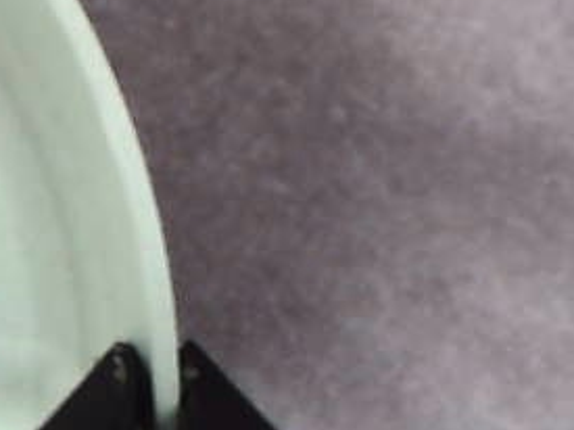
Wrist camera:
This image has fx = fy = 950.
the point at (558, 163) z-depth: 5.6 in
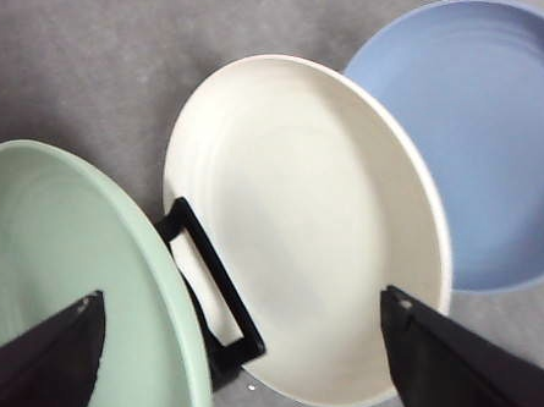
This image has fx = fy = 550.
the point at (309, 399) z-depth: 12.8 in
